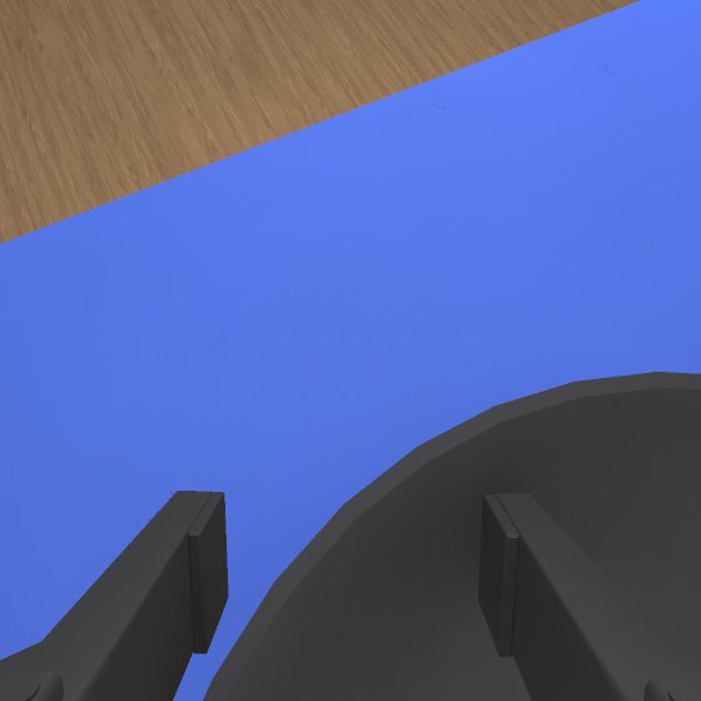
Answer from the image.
Operator: Say how far the tool tip is from the spot at <620, 235>. (Unit: cm) Round it. Digits only.
Robot: 12
Operator: Should the end effector go left or right so it's aligned with the spot at <458, 189>?
Robot: right
Operator: How much more must the gripper move forward for its fingers to be level with the spot at <458, 189>? (Unit: cm) Round it. Digits only.
Robot: 7
